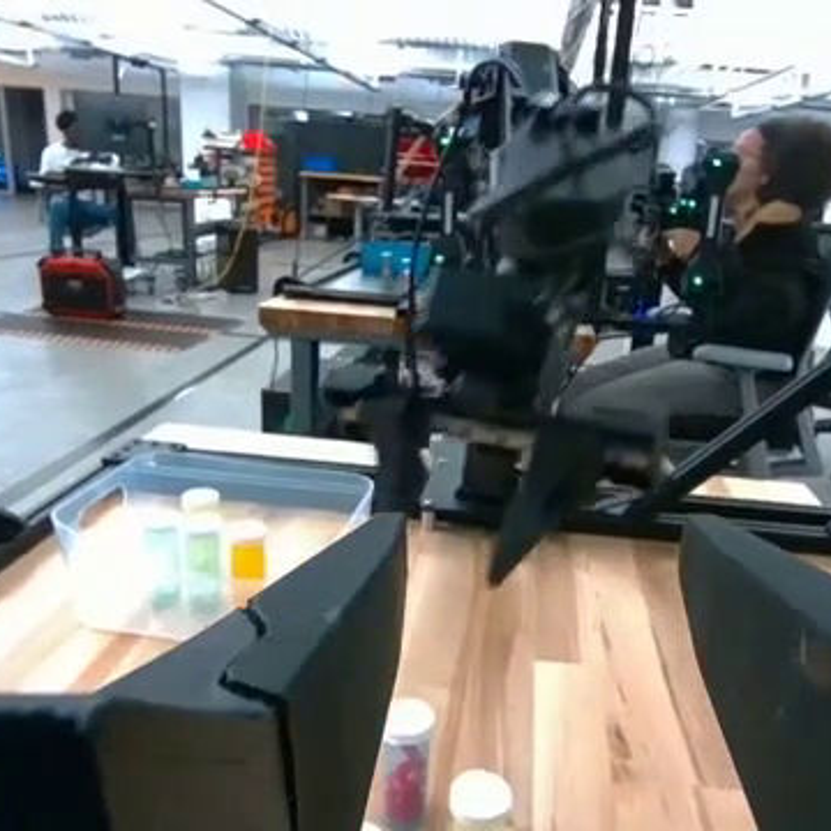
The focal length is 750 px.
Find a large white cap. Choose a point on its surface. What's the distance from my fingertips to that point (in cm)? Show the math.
Where the fingertips would meet: pixel (559, 551), depth: about 11.0 cm
Large white cap: pixel (476, 792), depth: about 32.4 cm
Ahead = object depth - fingertip depth = 32.4 - 11.0 = 21.4 cm
Right of the fingertips: about -1.6 cm
Down from the fingertips: about 14.3 cm
Distance = sqrt(ahead^2 + right^2 + down^2) = sqrt(21.4^2 + (-1.6)^2 + 14.3^2) = 25.8 cm
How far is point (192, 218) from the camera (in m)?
4.901
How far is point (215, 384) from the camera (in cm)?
373.4
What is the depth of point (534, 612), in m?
0.589
